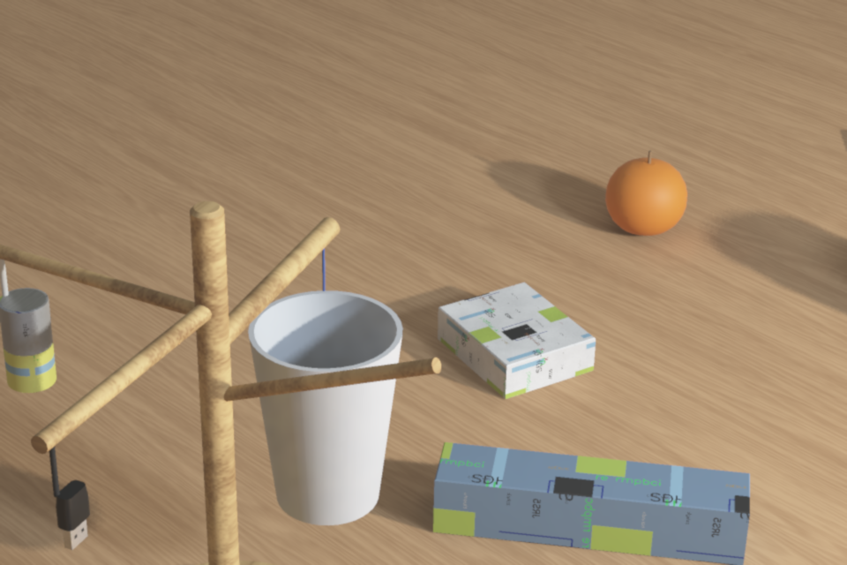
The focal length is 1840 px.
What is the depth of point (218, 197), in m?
1.49
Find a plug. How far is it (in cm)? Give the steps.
Pixel: (72, 513)
Edge pixels: (56, 516), (89, 513)
Apparent span = √((89 - 56)² + (516 - 513)²) = 33 px
Physical span ≈ 1.6 cm
Distance = focal length × physical span / apparent span = 1840 × 1.6 / 33 = 89.2 cm
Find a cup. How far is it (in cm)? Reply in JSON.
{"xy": [331, 423], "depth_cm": 95.6}
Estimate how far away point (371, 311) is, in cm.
99.8
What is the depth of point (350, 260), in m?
1.41
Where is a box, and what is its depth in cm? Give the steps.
Pixel: (515, 340)
Edge pixels: (458, 357), (575, 322)
Apparent span = √((575 - 458)² + (357 - 322)²) = 122 px
Physical span ≈ 8.5 cm
Distance = focal length × physical span / apparent span = 1840 × 8.5 / 122 = 128.2 cm
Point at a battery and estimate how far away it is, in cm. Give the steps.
Pixel: (27, 340)
Edge pixels: (22, 288), (32, 392)
Apparent span = √((32 - 22)² + (392 - 288)²) = 104 px
Physical span ≈ 5.6 cm
Distance = focal length × physical span / apparent span = 1840 × 5.6 / 104 = 99.1 cm
